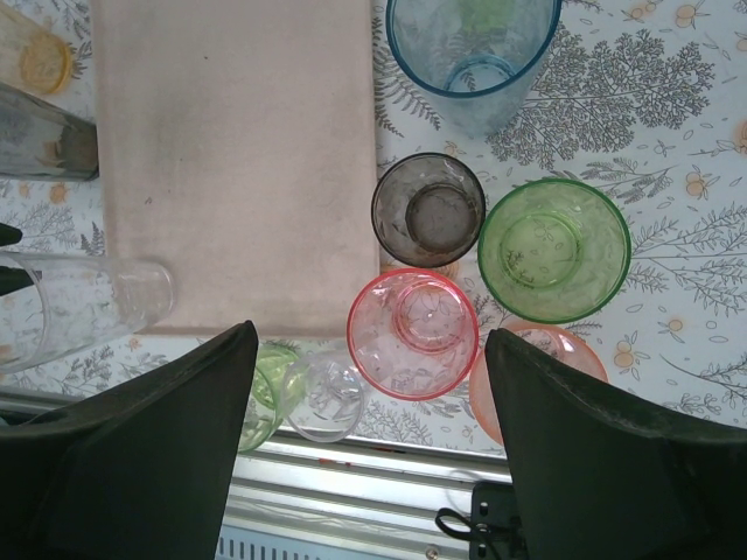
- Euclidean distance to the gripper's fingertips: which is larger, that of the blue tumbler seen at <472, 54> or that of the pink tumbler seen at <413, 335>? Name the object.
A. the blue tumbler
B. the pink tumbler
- A
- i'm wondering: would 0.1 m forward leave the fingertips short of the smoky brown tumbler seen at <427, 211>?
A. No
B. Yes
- B
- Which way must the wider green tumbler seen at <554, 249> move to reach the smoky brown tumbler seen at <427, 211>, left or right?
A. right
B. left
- B
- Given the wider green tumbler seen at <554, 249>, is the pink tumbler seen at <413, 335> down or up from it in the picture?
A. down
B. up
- A
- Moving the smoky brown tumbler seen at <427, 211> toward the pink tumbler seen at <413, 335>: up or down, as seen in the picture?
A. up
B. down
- B
